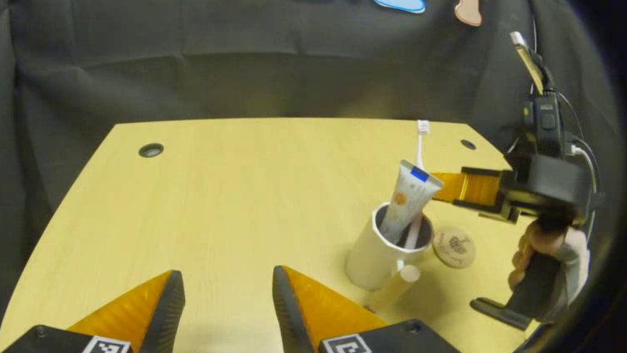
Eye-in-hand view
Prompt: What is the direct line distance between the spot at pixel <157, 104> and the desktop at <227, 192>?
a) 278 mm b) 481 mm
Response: b) 481 mm

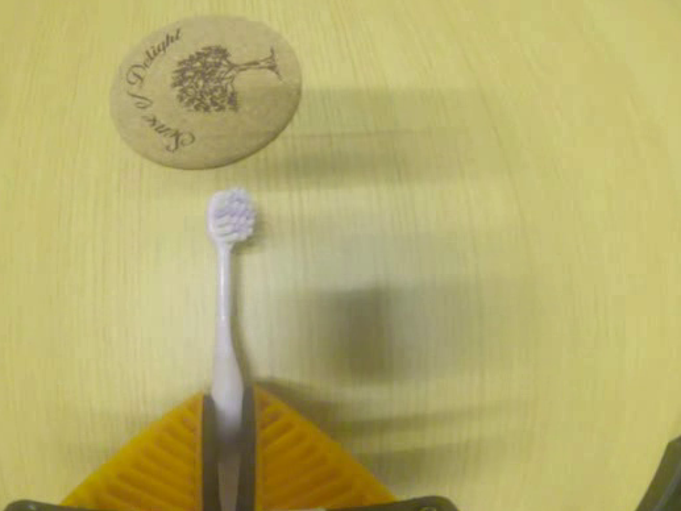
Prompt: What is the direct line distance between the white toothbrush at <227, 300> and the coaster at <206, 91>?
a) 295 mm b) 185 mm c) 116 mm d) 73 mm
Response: c) 116 mm

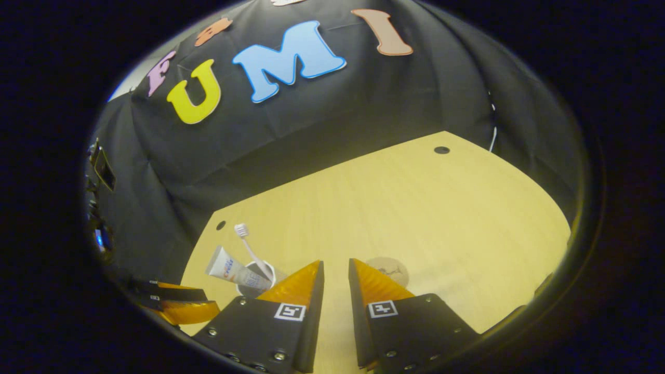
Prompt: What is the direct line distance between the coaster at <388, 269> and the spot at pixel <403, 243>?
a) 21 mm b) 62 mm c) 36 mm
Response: b) 62 mm

